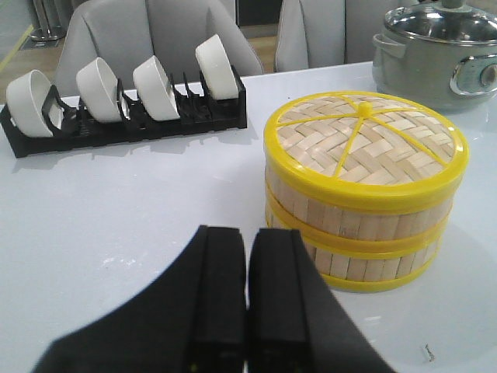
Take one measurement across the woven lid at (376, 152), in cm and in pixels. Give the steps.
Actual span ~ 20.5 cm
Edges: (265, 135), (464, 166)
Span in pixels = sqrt((464 - 265)**2 + (166 - 135)**2) = 201 px
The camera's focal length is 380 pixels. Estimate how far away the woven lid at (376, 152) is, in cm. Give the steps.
Distance from the camera = focal length * actual span / span in pixels = 380 * 20.5 / 201 = 38.8 cm
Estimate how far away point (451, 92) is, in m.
0.71
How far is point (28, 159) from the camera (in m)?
0.64
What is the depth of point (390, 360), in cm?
36.6
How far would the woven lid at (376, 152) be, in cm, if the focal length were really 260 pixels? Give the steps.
Distance from the camera = focal length * actual span / span in pixels = 260 * 20.5 / 201 = 26.5 cm
